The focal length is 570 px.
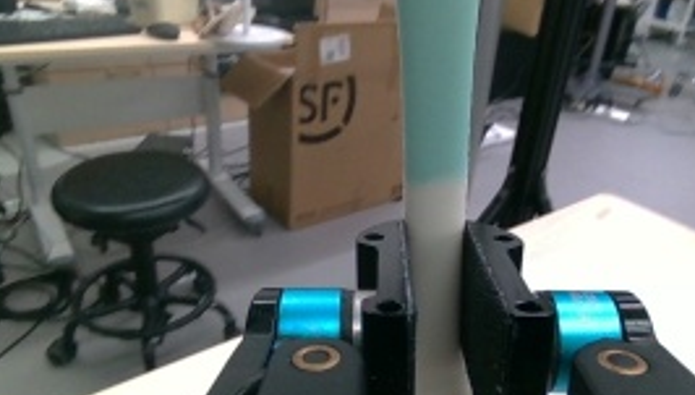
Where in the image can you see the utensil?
(440, 74)

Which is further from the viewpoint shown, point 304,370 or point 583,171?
point 583,171

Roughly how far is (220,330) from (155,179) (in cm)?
44.8

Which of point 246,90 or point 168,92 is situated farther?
point 168,92

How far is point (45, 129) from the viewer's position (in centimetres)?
181.0

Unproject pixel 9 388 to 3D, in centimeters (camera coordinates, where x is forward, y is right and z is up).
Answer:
(126.9, -75.3, -42.7)

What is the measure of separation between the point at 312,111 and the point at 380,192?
45.5cm

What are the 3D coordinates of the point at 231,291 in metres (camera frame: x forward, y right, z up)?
(1.608, -0.326, -0.268)

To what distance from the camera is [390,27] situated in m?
1.827

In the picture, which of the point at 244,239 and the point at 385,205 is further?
the point at 385,205

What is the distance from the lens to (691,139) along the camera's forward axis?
302.9 centimetres

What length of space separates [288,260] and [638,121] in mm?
2479

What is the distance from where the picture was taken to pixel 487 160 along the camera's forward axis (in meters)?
2.551

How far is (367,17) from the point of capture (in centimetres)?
294.6

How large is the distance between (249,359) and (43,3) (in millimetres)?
1916

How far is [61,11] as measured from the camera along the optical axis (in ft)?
5.368

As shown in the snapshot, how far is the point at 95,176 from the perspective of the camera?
123.0 centimetres

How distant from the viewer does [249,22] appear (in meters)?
1.577
